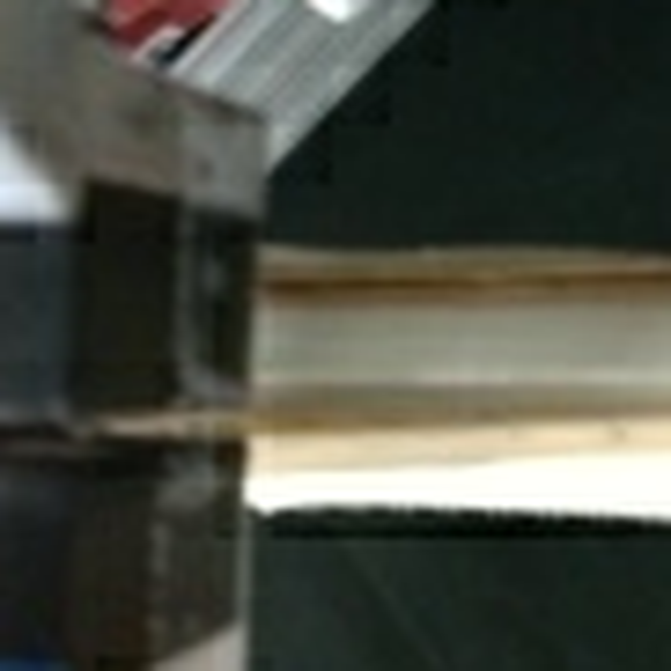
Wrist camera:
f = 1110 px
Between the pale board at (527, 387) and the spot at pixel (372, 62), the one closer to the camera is the pale board at (527, 387).
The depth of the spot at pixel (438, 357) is 65mm.
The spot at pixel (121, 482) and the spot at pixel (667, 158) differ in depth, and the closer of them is the spot at pixel (121, 482).
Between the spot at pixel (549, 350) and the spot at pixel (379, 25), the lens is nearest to the spot at pixel (549, 350).
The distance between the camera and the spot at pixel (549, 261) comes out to 66mm.
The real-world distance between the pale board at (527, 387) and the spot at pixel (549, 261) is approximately 8mm.
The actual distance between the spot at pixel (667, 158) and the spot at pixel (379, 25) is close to 189mm.
